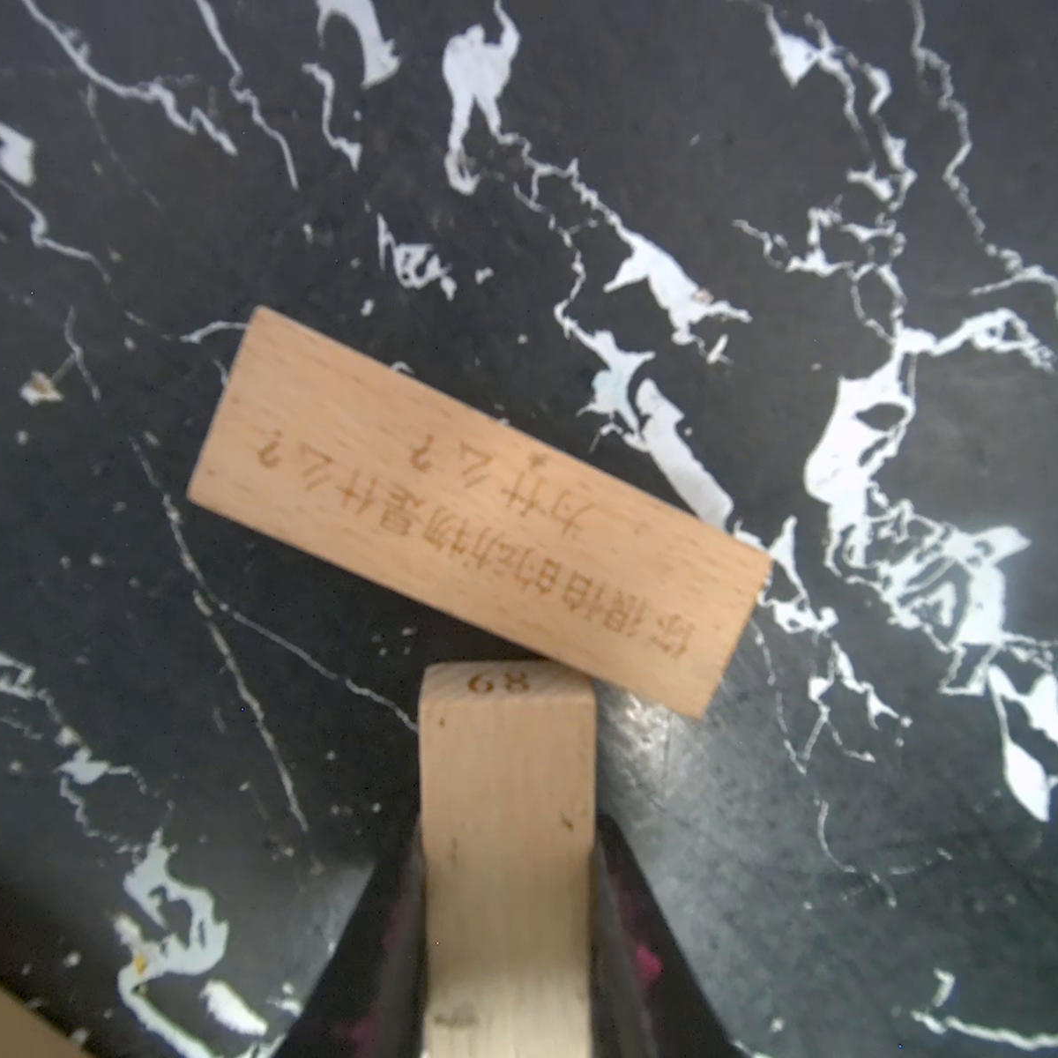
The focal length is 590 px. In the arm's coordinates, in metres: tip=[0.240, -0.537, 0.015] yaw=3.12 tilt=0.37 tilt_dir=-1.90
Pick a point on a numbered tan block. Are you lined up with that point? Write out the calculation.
Numbered tan block: at (505, 771)
Going straight down, the gripper lands at: (521, 853)
Offset right in the picture ≈ -0.003 m
Offset up in the picture ≈ 0.020 m
Picture right, in the arm's axes = (cos(yaw), sin(yaw)) = (cos(3.12), sin(3.12)) = (-1.000, 0.022)
Picture up, in the arm's axes = (-sin(yaw), cos(yaw)) = (-0.022, -1.000)
Move = offset right × picture right + offset up × picture up = -0.003 × (-1.000, 0.022) + 0.020 × (-0.022, -1.000) = (0.003, -0.020) m
Target = tip + move = (0.240, -0.537) + (0.003, -0.020) = (0.243, -0.557) m
Distance to move = √(0.003² + (-0.020)²) = 0.02022 m
Lined up (within 0.02 m)? 0.02022 ≥ 0.02, so no
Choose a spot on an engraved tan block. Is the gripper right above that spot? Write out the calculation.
Engraved tan block: at (479, 514)
Going straight down, the gripper lands at: (521, 853)
Offset right in the picture ≈ -0.006 m
Offset up in the picture ≈ 0.053 m
Picture right, in the arm's axes = (cos(yaw), sin(yaw)) = (cos(3.12), sin(3.12)) = (-1.000, 0.022)
Picture up, in the arm's axes = (-sin(yaw), cos(yaw)) = (-0.022, -1.000)
Move = offset right × picture right + offset up × picture up = -0.006 × (-1.000, 0.022) + 0.053 × (-0.022, -1.000) = (0.005, -0.053) m
Target = tip + move = (0.240, -0.537) + (0.005, -0.053) = (0.245, -0.590) m
Distance to move = √(0.005² + (-0.053)²) = 0.053 m
Lined up (within 0.02 m)? 0.053 ≥ 0.02, so no
